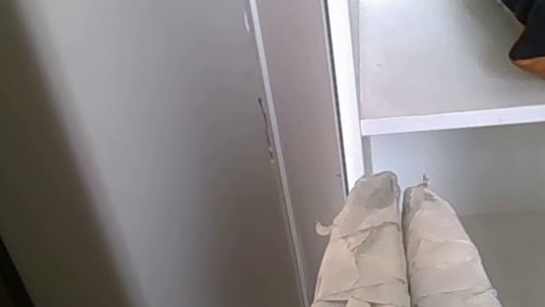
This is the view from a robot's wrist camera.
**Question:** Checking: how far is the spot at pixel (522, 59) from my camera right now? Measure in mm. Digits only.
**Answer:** 635

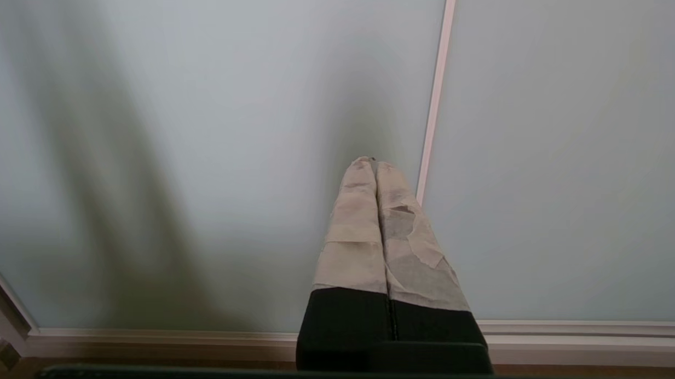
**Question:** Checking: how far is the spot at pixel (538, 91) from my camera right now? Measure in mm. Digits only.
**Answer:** 571

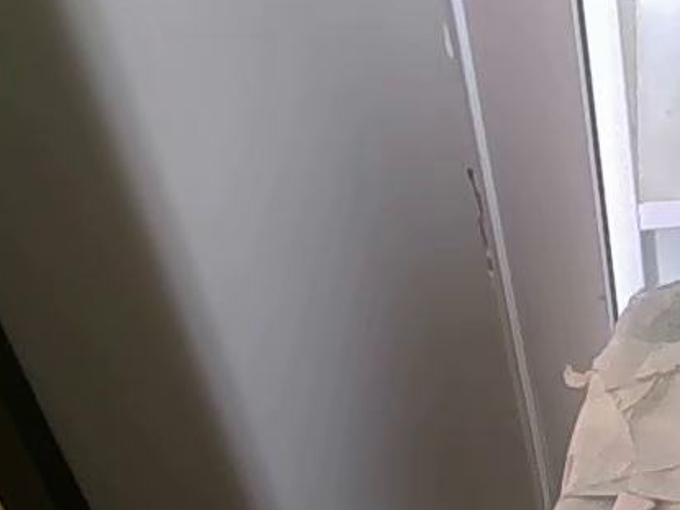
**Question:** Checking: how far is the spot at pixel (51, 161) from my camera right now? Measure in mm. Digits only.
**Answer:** 445

